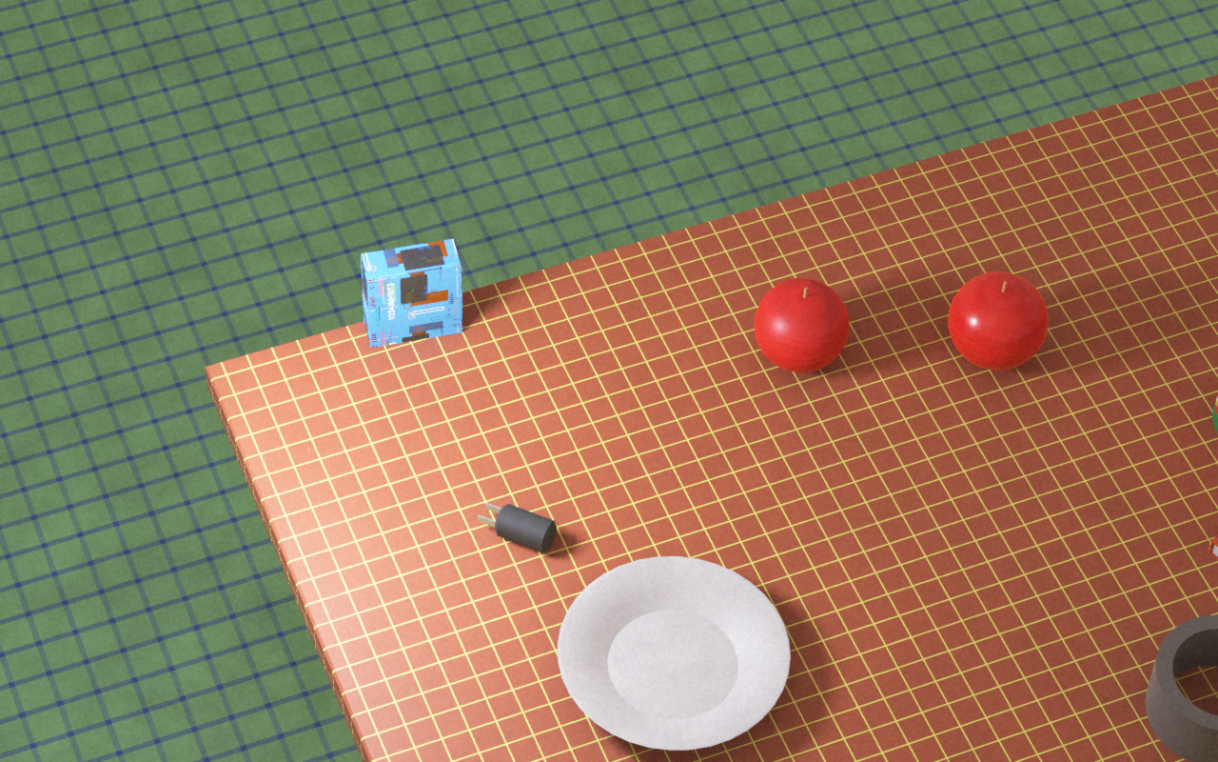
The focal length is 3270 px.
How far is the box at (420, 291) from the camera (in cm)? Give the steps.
Physical size: about 7.7 cm
Endpoints: (362, 301), (461, 285)
Apparent size = sqrt((461 - 362)^2 + (301 - 285)^2) = 100 px
Distance from the camera = focal length * physical size / apparent size = 3270 * 7.7 / 100 = 251.8 cm
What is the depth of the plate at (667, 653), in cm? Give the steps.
Physical size: about 16.7 cm
Endpoints: (558, 653), (789, 653)
Apparent size = 789 - 558 = 231 px
Distance from the camera = focal length * physical size / apparent size = 3270 * 16.7 / 231 = 236.4 cm
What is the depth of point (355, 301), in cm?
371.8
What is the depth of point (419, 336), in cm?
256.1
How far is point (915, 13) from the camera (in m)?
4.031
